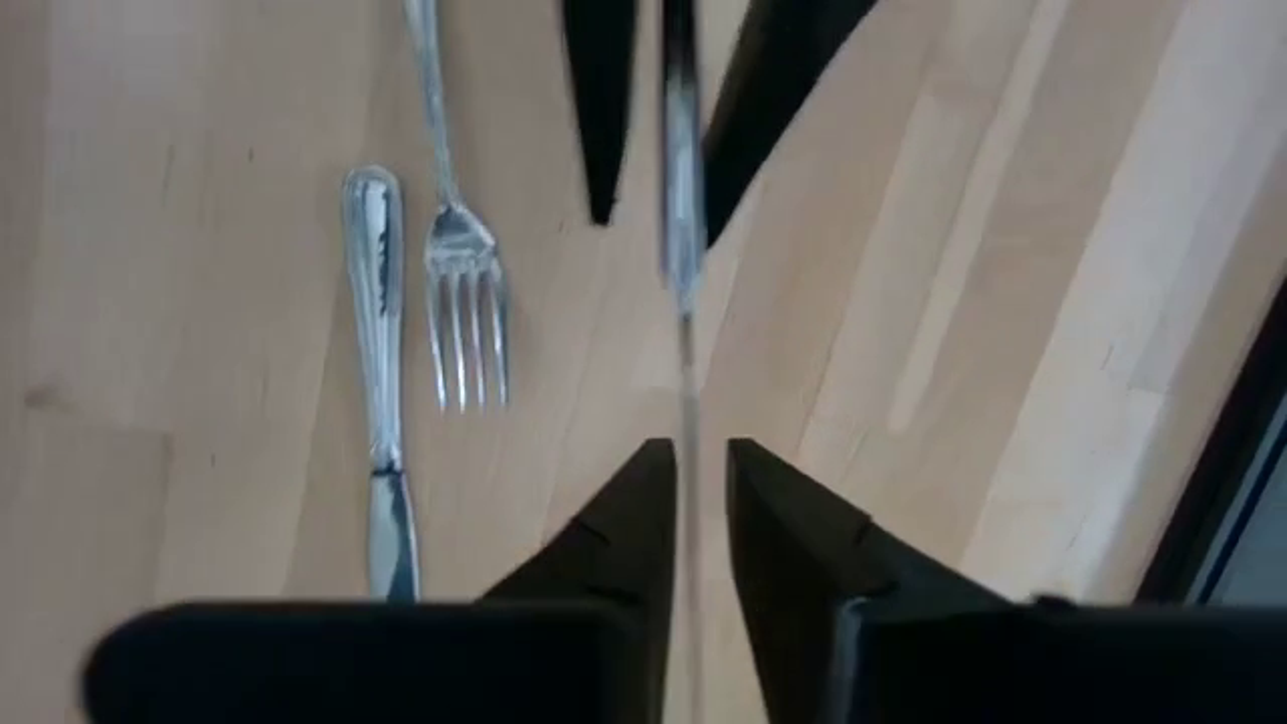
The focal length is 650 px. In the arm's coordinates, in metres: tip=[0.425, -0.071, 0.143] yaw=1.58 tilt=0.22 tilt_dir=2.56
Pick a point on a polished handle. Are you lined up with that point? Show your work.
Polished handle: at (423, 47)
Going straight down, the gripper lands at: (622, 341)
Offset right in the picture ≈ -0.067 m
Offset up in the picture ≈ 0.102 m
Picture right, in the arm's axes = (cos(yaw), sin(yaw)) = (cos(1.58), sin(1.58)) = (-0.009, 1.000)
Picture up, in the arm's axes = (-sin(yaw), cos(yaw)) = (-1.000, -0.009)
Move = offset right × picture right + offset up × picture up = -0.067 × (-0.009, 1.000) + 0.102 × (-1.000, -0.009) = (-0.101, -0.068) m
New position = tip + move = (0.425, -0.071) + (-0.101, -0.068) = (0.324, -0.139) m
Length of the move = √((-0.101)² + (-0.068)²) = 0.122 m
Lined up (within 0.02 m)? 0.122 ≥ 0.02, so no
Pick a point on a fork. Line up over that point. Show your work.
Fork: at (463, 252)
Going straight down, the gripper lands at: (622, 341)
Offset right in the picture ≈ -0.058 m
Offset up in the picture ≈ 0.034 m
Picture right, in the arm's axes = (cos(yaw), sin(yaw)) = (cos(1.58), sin(1.58)) = (-0.009, 1.000)
Picture up, in the arm's axes = (-sin(yaw), cos(yaw)) = (-1.000, -0.009)
Move = offset right × picture right + offset up × picture up = -0.058 × (-0.009, 1.000) + 0.034 × (-1.000, -0.009) = (-0.033, -0.058) m
New position = tip + move = (0.425, -0.071) + (-0.033, -0.058) = (0.392, -0.129) m
Length of the move = √((-0.033)² + (-0.058)²) = 0.067 m
Lined up before the move (within 0.02 m)? 0.067 ≥ 0.02, so no
